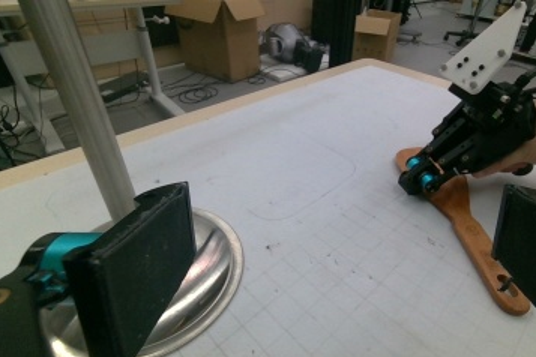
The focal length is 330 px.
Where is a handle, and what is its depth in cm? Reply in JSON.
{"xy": [506, 294], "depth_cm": 24.3}
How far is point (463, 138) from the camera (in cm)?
33.0
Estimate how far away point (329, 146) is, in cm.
42.2
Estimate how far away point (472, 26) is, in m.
3.46
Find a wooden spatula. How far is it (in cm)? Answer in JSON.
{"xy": [451, 198], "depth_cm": 33.7}
